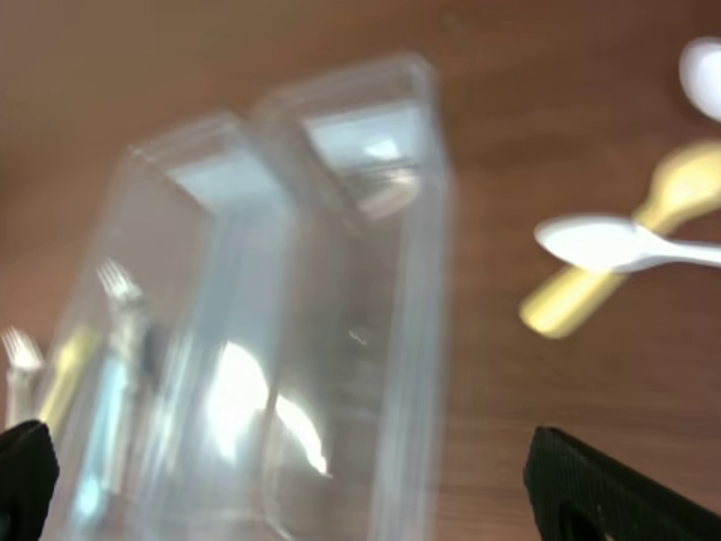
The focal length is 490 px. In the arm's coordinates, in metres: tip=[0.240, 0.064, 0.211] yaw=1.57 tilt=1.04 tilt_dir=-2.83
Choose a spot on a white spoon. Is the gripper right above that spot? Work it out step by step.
White spoon: at (603, 242)
Spot straight below the gripper: (478, 519)
Offset right in the image ≈ 0.101 m
Offset up in the image ≈ 0.147 m
Image right, in the arm's axes = (cos(yaw), sin(yaw)) = (cos(1.57), sin(1.57)) = (0.001, 1.000)
Image up, in the arm's axes = (-sin(yaw), cos(yaw)) = (-1.000, 0.001)
Move = offset right × image right + offset up × image up = 0.101 × (0.001, 1.000) + 0.147 × (-1.000, 0.001) = (-0.147, 0.101) m
New position = tip + move = (0.240, 0.064) + (-0.147, 0.101) = (0.093, 0.165) m
Distance to move = √((-0.147)² + 0.101²) = 0.178 m
Lined up (within 0.02 m)? 0.178 ≥ 0.02, so no
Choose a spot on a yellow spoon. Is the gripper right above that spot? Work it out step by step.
Yellow spoon: at (706, 173)
Spot straight below the gripper: (478, 519)
Offset right in the image ≈ 0.164 m
Offset up in the image ≈ 0.178 m
Image right, in the arm's axes = (cos(yaw), sin(yaw)) = (cos(1.57), sin(1.57)) = (0.001, 1.000)
Image up, in the arm's axes = (-sin(yaw), cos(yaw)) = (-1.000, 0.001)
Move = offset right × image right + offset up × image up = 0.164 × (0.001, 1.000) + 0.178 × (-1.000, 0.001) = (-0.178, 0.164) m
New position = tip + move = (0.240, 0.064) + (-0.178, 0.164) = (0.062, 0.228) m
Distance to move = √((-0.178)² + 0.164²) = 0.242 m
Lined up (within 0.02 m)? 0.242 ≥ 0.02, so no
